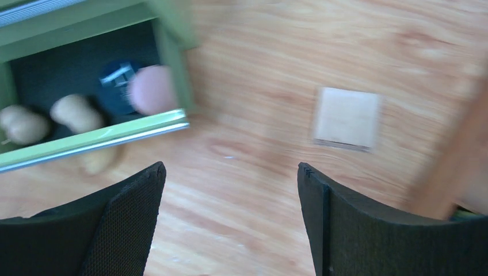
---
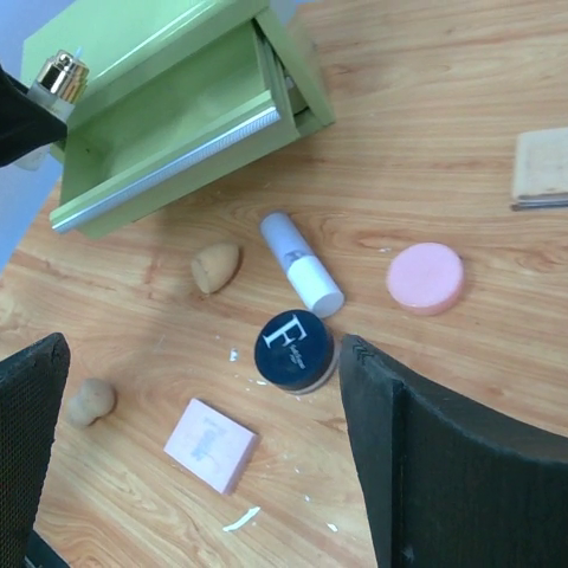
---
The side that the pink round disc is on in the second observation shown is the right.
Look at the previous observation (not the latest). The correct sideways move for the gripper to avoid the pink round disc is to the right.
